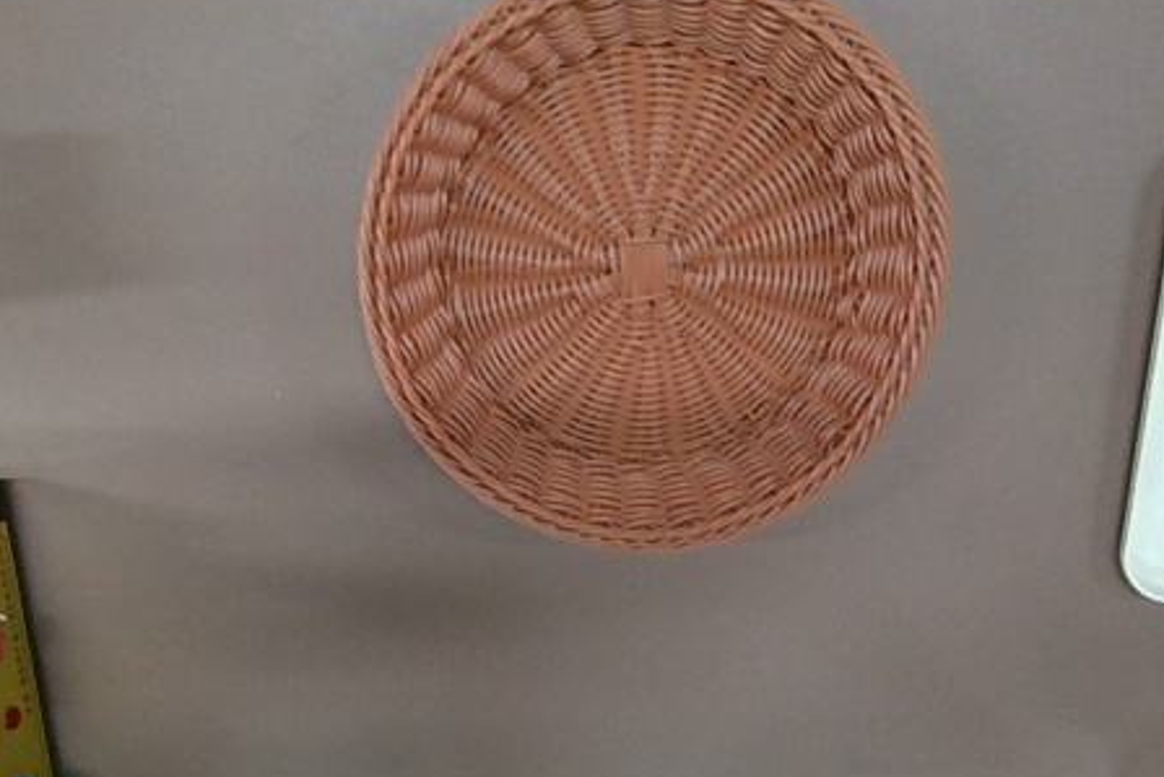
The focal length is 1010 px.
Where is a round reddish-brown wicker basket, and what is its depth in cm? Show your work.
Pixel: (656, 242)
Endpoints: (362, 248), (947, 248)
Size in pixels = 947 − 362 = 585 px
Real size ≈ 28.8 cm
Depth = focal length × real size / size in pixels = 1010 × 28.8 / 585 = 49.7 cm
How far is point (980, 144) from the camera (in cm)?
52.9
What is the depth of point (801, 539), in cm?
60.3
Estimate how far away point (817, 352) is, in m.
0.551
